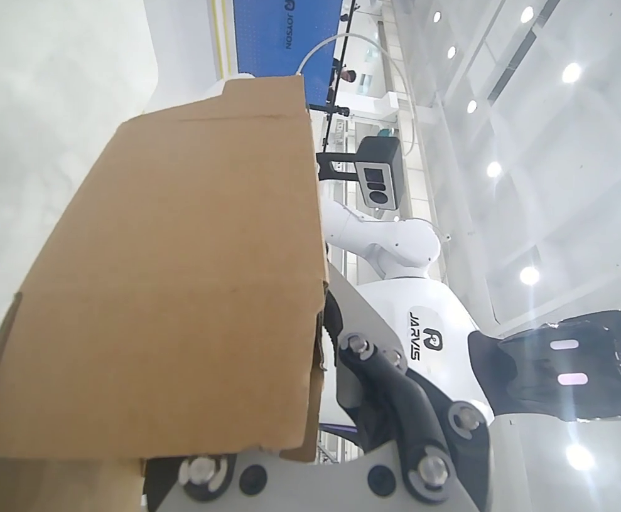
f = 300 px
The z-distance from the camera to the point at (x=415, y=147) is 22 ft.
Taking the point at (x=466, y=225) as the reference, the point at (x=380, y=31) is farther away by 7 ft.
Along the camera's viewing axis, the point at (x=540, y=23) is 15 ft out.
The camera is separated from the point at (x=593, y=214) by 12 ft.
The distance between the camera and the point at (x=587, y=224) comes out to 12 ft.
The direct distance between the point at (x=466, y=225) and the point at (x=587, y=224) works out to 6 ft.
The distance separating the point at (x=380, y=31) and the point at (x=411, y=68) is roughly 4 ft.
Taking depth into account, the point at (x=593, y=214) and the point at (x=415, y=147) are 12 ft apart.
